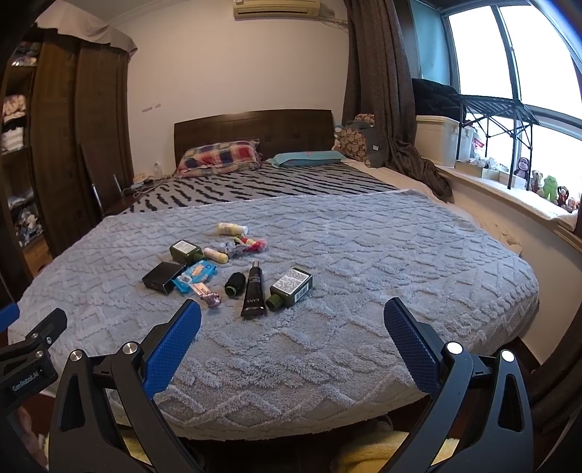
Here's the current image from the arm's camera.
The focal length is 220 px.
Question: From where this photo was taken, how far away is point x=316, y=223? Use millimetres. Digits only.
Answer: 623

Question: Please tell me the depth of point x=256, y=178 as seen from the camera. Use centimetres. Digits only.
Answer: 128.8

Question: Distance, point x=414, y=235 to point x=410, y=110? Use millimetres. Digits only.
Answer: 1180

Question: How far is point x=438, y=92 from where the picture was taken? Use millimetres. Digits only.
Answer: 1046

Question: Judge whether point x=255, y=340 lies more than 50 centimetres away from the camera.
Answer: No.

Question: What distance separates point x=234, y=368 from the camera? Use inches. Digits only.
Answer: 9.5

